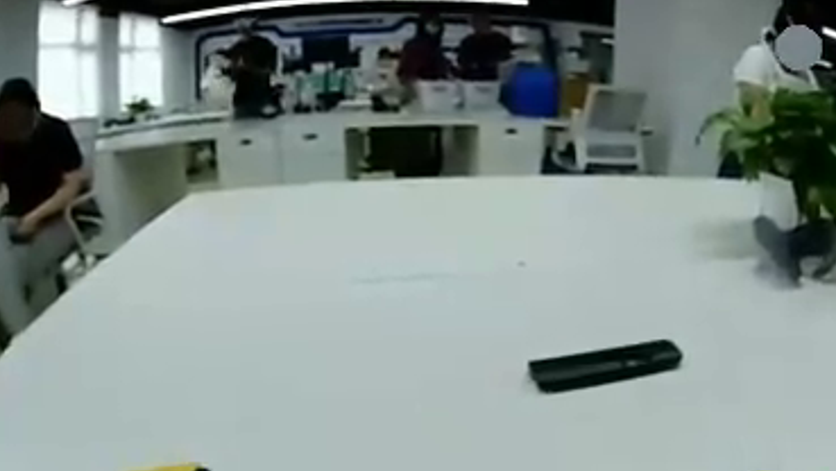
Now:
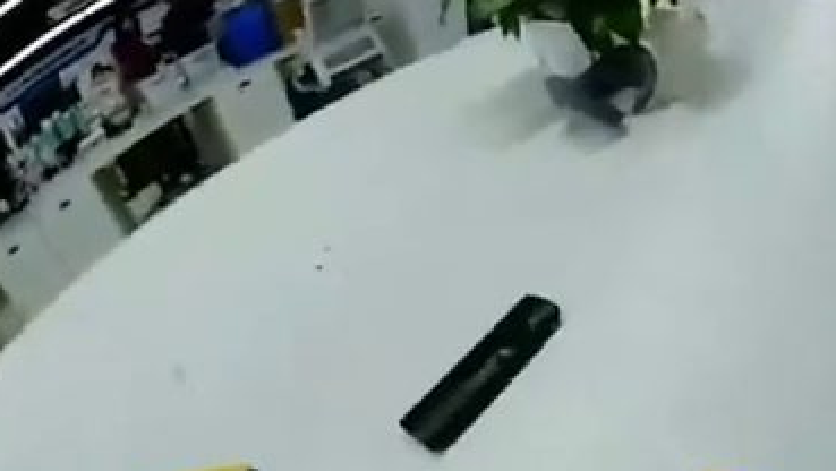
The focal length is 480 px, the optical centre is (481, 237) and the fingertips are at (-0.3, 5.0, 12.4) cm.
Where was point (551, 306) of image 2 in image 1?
[677, 354]
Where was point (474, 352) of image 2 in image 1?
[605, 352]
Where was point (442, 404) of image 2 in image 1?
[567, 368]
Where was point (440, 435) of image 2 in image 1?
[556, 384]
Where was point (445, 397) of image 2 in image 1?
[570, 365]
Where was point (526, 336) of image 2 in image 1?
[649, 362]
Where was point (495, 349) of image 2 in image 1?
[622, 358]
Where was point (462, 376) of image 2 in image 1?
[589, 360]
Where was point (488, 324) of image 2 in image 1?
[624, 343]
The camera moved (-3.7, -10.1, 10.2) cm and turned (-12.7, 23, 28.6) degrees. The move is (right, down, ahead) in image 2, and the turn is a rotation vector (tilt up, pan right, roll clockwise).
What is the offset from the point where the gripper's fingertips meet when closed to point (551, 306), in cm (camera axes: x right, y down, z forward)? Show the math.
Match in image 1: (677, 354)
Lens distortion: noticeable, but triangulation still works here
Without the rotation = (677, 354) rotated by (12.7, -23, -28.6) degrees = (483, 191)
Disparity in y = 191 − 306 = -115 px
Pixels from centre = 191 − 237 = -46 px
Depth = (focal length × move down − pixels from centre × move ahead) / disparity = (480 × (-10.1) − (-46) × 10.2) / (-115) = (-4848 − (-469.2)) / (-115) = -4378.8 / (-115) = 38.1 cm
Right of the camera ≈ 5.7 cm
Down from the camera ≈ 5.6 cm
From the fingertips = (right, down, depth) − fingertips = (5.7, 5.6, 38.1) − (-0.3, 5.0, 12.4) = (6.0, 0.6, 25.7) cm
Would closing now pinch that exact spot? no
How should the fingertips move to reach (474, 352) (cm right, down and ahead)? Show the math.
Match in image 1: (605, 352)
Lens distortion: small
Without the rotation = (605, 352) rotated by (12.7, -23, -28.6) degrees = (428, 222)
Disparity in y = 222 − 352 = -130 px
Pixels from centre = 222 − 237 = -15 px
Depth = (focal length × move down − pixels from centre × move ahead) / disparity = (480 × (-10.1) − (-15) × 10.2) / (-130) = (-4848 − (-153)) / (-130) = -4695 / (-130) = 36.1 cm
Right of the camera = (x − centre x) × depth / focal length = (474 − 481) × 36.1 / 480 = -0.5 cm
Down from the camera = (y − centre y) × depth / focal length = (352 − 237) × 36.1 / 480 = 8.6 cm
From the fingertips = (right, down, depth) − fingertips = (-0.5, 8.6, 36.1) − (-0.3, 5.0, 12.4) = (-0.2, 3.6, 23.7) cm
Would closing now pinch that exact spot? no
